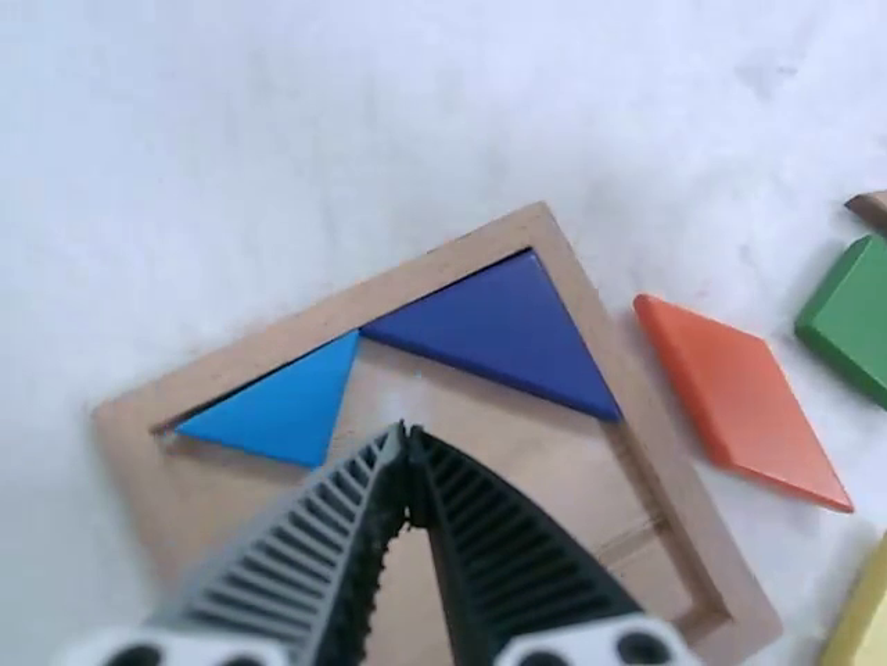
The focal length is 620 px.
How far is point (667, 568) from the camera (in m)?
0.148
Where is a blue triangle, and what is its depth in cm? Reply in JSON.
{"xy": [501, 325], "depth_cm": 14.9}
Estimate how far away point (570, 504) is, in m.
0.149
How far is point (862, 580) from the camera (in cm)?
15.4
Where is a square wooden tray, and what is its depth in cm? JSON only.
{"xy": [620, 484], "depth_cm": 15.1}
